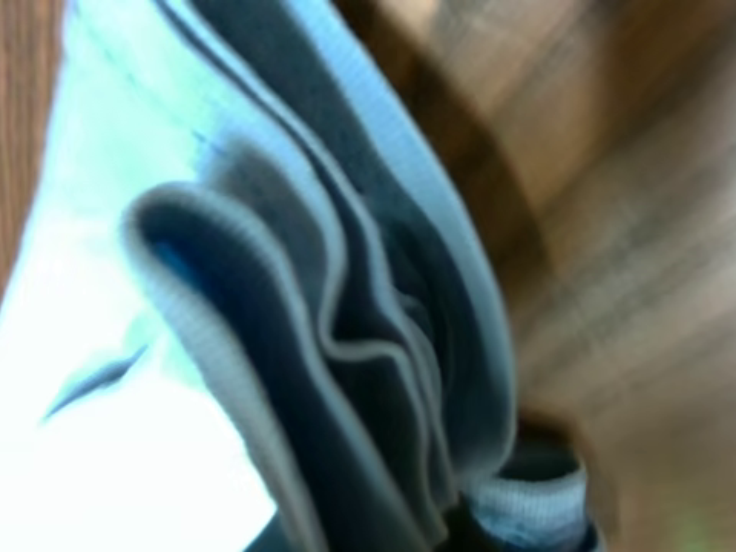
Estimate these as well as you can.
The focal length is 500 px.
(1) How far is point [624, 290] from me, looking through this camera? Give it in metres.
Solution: 0.068
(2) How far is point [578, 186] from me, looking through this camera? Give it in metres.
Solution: 0.061
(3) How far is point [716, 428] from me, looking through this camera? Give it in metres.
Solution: 0.079
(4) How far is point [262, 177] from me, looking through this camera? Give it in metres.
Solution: 0.074
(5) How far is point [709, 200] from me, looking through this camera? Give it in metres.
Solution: 0.057
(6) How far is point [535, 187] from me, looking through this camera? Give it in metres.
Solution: 0.063
